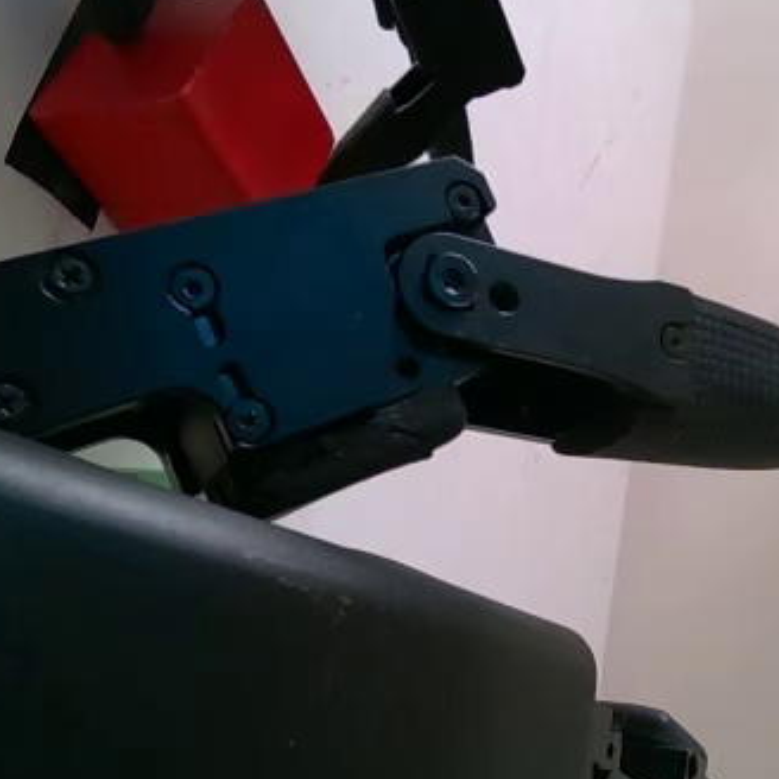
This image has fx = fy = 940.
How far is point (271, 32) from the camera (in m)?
0.23
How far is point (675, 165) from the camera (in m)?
0.78
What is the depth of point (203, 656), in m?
0.06
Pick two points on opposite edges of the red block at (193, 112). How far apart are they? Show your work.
Real size ≈ 6.1 cm
Opposite edges: (77, 173), (294, 61)
Size in the image = √((294 − 77)² + (173 − 61)²) = 244 px
